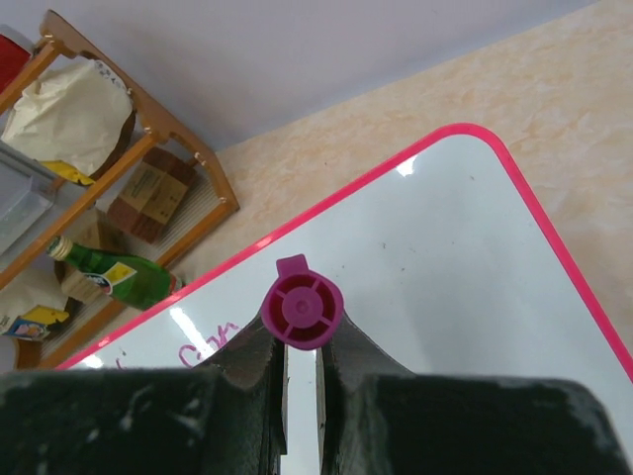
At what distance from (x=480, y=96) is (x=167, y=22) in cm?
42.4

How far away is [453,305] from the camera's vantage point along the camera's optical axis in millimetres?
214

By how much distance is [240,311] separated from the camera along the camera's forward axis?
0.247m

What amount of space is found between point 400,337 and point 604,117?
336 millimetres

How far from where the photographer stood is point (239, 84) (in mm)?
612

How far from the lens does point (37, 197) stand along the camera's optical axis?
22.75 inches

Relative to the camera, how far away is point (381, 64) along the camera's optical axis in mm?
562

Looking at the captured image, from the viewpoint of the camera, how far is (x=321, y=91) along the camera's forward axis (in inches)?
24.06

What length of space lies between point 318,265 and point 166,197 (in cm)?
48.5

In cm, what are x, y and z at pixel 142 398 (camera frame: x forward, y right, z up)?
(3.5, -1.6, -1.4)

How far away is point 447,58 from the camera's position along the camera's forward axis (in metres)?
0.536

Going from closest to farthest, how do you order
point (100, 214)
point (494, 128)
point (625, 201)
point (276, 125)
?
point (625, 201) < point (494, 128) < point (276, 125) < point (100, 214)

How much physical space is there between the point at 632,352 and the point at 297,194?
405mm

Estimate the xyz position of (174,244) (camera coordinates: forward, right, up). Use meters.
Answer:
(0.616, -0.226, -0.006)

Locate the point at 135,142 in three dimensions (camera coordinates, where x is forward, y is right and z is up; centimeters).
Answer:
(54.7, -25.6, 13.9)

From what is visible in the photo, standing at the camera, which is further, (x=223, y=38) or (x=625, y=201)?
(x=223, y=38)

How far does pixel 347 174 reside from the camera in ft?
1.711

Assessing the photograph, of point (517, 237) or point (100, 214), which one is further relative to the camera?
point (100, 214)

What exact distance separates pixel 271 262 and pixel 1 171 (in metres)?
0.842

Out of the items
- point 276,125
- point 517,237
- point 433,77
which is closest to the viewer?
point 517,237

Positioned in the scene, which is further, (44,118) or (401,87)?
(401,87)

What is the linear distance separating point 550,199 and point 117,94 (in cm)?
54.2

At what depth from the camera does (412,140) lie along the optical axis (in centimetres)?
49.3
